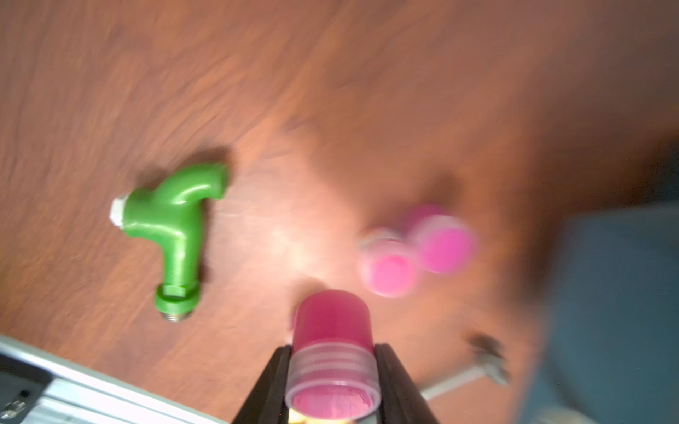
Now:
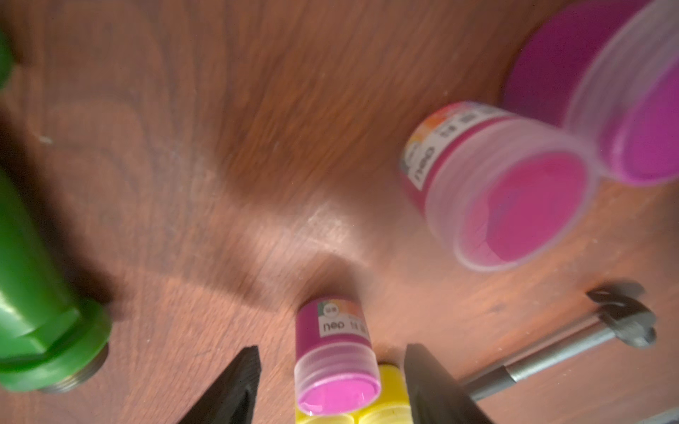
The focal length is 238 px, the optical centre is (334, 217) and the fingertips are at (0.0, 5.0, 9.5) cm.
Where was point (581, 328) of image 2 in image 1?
[463, 365]
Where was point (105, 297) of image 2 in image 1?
[202, 279]
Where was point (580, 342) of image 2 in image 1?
[461, 375]
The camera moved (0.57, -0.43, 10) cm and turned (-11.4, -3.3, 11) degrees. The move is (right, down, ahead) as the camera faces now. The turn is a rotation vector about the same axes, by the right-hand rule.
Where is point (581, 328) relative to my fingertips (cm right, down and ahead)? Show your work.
Same point in image 1: (463, 365)
Lens distortion: small
Without the rotation = (463, 365) rotated by (11.4, 3.3, -11) degrees = (490, 284)
Shift in x = 490 − 581 = -91 px
Pixels from centre = 490 − 334 = 156 px
Depth = (focal length × move right − pixels from centre × move ahead) ÷ shift = (238 × 0.57 − 156 × 10) ÷ (-91) = (135.66 − 1560) ÷ (-91) = -1424.34 ÷ (-91) = 15.7 cm
Right of the camera ≈ 16.4 cm
Down from the camera ≈ 6.8 cm
Offset = (right, down, depth) − fingertips = (16.4, 6.8, 15.7) − (0.0, 5.0, 9.5) = (16.4, 1.8, 6.2) cm
Would the fingertips close on that exact spot? no
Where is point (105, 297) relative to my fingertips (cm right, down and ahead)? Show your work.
Same point in image 1: (202, 279)
Lens distortion: small
Without the rotation = (202, 279) rotated by (11.4, 3.3, -11) degrees = (233, 251)
Shift in x = 233 − 105 = 128 px
Pixels from centre = 233 − 334 = -101 px
Depth = (focal length × move right − pixels from centre × move ahead) ÷ shift = (238 × 0.57 − (-101) × 10) ÷ 128 = (135.66 − (-1010)) ÷ 128 = 1145.66 ÷ 128 = 9.0 cm
Right of the camera ≈ -8.7 cm
Down from the camera ≈ 2.8 cm
Offset = (right, down, depth) − fingertips = (-8.7, 2.8, 9.0) − (0.0, 5.0, 9.5) = (-8.7, -2.2, -0.5) cm
Would the fingertips close on that exact spot? no
